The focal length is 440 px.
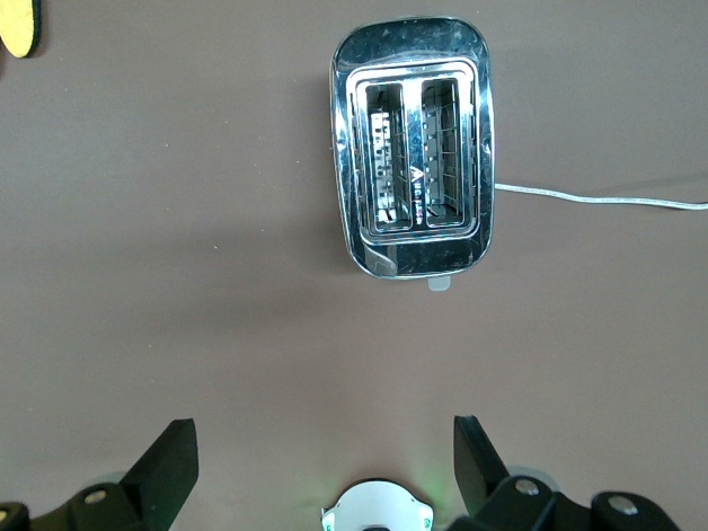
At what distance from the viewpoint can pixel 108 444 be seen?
2.374 feet

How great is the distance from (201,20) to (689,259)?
74.8cm

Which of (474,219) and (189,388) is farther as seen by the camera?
(189,388)

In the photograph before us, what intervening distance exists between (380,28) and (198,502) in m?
0.78

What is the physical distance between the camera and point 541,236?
2.027 feet

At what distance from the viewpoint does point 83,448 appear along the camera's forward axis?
72.6cm

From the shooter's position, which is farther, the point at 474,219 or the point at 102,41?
the point at 102,41

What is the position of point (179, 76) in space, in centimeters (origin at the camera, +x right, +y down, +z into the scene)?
(-23.1, -25.2, 57.6)

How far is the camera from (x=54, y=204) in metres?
0.62

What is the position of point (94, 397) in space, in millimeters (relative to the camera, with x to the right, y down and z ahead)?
(-421, 214, 700)

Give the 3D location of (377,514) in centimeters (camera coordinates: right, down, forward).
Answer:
(3.6, 38.8, 67.4)

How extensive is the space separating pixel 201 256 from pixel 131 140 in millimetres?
184

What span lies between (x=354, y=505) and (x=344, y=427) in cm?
12.8

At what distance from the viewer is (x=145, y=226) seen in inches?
24.70

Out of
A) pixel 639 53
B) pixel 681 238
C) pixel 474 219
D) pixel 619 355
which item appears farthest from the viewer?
pixel 619 355

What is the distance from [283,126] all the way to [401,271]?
0.28 metres

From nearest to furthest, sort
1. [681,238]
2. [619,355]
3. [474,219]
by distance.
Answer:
[474,219]
[681,238]
[619,355]

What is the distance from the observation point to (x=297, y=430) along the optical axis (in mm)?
707

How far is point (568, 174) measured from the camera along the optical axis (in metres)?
0.59

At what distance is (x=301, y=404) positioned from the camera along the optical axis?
2.279 ft

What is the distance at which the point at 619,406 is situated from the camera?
0.68 meters

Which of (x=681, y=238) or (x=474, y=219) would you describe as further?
(x=681, y=238)

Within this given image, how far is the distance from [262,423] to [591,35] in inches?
28.68
